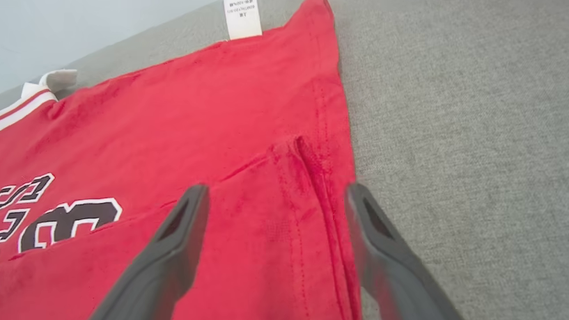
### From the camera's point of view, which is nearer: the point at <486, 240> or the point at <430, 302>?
Looks like the point at <430, 302>.

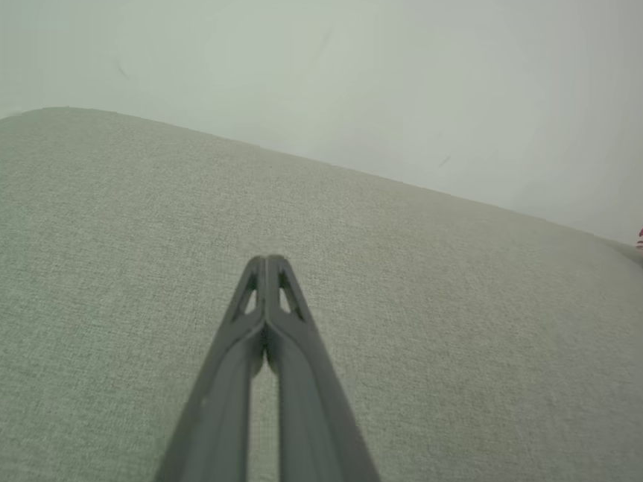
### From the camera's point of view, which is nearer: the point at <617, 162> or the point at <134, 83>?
Looks like the point at <134, 83>.

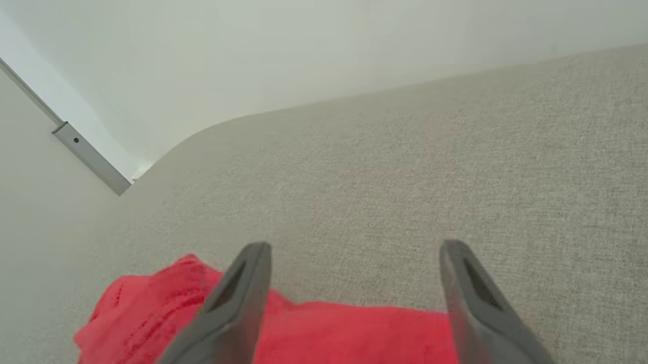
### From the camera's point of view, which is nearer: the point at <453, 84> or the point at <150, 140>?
Looks like the point at <453, 84>.

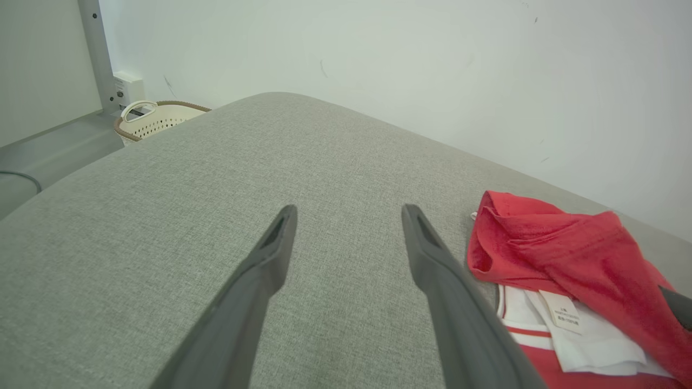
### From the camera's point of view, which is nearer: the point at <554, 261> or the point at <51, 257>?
Looks like the point at <51, 257>.

